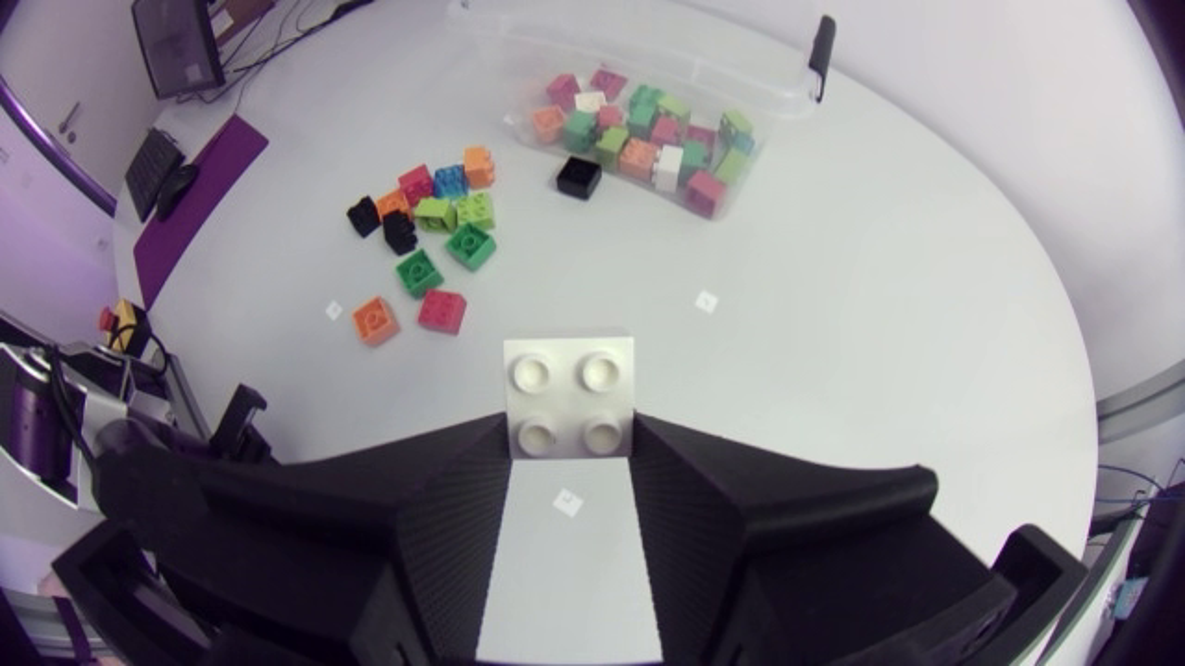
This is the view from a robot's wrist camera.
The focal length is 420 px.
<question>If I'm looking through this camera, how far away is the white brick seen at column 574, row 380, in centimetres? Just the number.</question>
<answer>9.6</answer>
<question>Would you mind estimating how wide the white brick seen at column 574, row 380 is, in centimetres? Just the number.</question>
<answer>3.0</answer>
